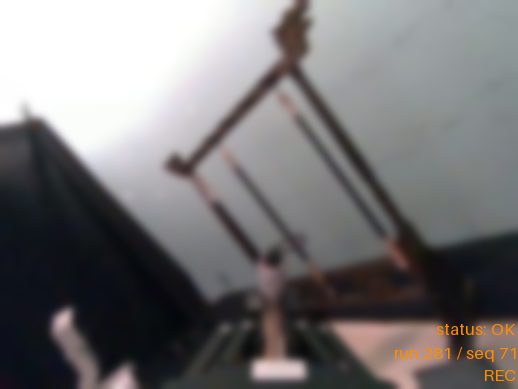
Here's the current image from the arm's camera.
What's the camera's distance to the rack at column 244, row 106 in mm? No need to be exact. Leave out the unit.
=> 352
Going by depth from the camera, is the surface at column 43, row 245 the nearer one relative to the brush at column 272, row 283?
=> nope
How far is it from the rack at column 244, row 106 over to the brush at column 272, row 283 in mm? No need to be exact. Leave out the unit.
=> 251
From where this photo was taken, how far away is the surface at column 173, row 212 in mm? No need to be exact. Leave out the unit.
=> 939
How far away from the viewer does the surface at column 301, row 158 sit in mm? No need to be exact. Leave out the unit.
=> 558
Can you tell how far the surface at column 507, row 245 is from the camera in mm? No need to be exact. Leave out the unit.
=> 401
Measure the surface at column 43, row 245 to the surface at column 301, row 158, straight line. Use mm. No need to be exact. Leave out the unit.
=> 854
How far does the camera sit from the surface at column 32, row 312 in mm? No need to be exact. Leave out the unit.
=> 876
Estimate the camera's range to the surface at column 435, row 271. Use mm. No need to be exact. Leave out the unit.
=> 322
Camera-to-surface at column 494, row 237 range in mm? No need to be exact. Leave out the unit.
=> 427
